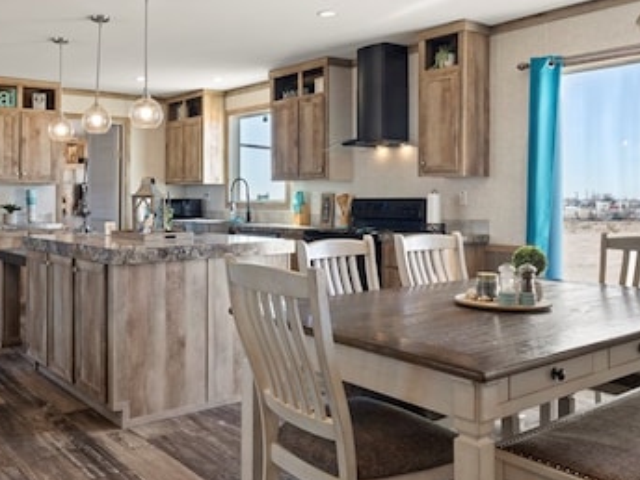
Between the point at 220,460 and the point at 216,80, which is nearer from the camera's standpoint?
the point at 220,460

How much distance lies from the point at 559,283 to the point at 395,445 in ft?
5.07

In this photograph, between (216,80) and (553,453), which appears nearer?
(553,453)

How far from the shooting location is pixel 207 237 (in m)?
3.92

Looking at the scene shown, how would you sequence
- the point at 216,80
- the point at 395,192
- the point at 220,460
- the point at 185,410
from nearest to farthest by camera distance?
the point at 220,460 < the point at 185,410 < the point at 395,192 < the point at 216,80

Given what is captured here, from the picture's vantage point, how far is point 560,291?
2891 millimetres

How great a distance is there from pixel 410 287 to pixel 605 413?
36.8 inches

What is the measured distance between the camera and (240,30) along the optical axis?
4800mm

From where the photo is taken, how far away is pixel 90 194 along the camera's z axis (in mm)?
7260

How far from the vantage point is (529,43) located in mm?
4797

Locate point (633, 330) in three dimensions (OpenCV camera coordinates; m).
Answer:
(0.92, 0.26, 2.14)

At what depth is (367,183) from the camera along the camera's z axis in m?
5.96

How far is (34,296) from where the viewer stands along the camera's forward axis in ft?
13.2

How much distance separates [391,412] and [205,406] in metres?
1.72

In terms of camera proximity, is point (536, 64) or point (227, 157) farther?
point (227, 157)

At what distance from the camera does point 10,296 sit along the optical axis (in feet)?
15.2

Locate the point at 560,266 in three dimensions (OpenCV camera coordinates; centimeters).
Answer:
(162, 17, 477)

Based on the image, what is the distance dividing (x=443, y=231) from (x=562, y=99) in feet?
4.14

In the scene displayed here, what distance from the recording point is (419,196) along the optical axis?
555cm

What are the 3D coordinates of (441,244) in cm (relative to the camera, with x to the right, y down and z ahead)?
(58, 2, 333)

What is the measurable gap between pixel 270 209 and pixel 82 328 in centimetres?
378

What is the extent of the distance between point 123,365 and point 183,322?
396mm

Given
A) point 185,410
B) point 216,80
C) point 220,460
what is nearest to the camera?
point 220,460
